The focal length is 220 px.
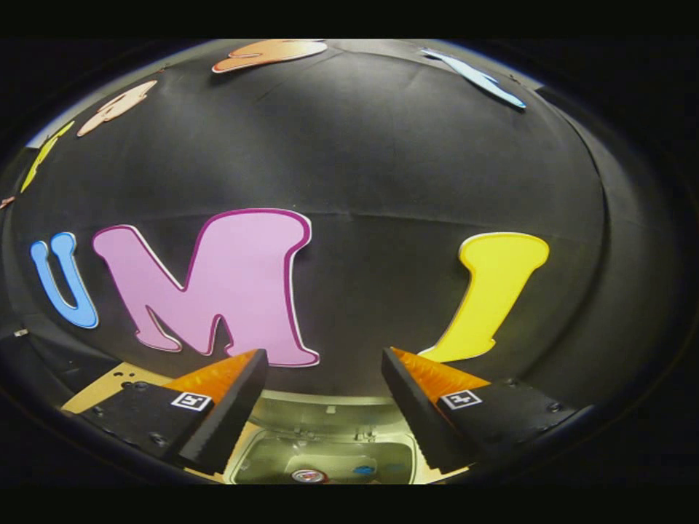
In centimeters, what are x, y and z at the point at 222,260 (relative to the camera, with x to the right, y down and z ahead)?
(-13.8, -0.4, 21.2)

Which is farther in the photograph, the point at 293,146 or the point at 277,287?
the point at 277,287

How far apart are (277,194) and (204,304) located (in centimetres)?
18.3

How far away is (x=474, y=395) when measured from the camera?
0.208ft

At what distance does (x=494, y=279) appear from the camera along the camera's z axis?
253 mm

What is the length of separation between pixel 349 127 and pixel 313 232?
13.0cm

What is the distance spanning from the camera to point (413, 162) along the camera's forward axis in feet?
0.631

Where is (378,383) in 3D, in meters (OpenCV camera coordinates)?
(0.058, 0.234, 0.323)

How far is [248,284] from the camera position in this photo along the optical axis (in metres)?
0.228

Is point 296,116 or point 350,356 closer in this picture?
point 296,116

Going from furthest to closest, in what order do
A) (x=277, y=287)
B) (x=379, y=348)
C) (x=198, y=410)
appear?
(x=379, y=348) → (x=277, y=287) → (x=198, y=410)

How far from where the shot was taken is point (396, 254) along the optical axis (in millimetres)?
230

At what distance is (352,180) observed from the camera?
19.6 centimetres

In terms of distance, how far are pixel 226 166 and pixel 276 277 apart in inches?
5.82

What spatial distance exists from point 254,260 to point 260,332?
11.6cm

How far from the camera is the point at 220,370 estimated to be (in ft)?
0.307

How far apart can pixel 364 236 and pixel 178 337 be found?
33.7 centimetres

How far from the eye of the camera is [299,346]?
0.272 m

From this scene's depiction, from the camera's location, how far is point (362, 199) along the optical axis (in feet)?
0.671

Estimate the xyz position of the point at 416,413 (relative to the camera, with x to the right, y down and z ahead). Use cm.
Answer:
(3.5, 7.7, 7.4)

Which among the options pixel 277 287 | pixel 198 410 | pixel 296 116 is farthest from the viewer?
pixel 277 287

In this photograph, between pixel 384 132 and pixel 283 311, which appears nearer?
pixel 384 132

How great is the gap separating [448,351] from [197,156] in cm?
45.6
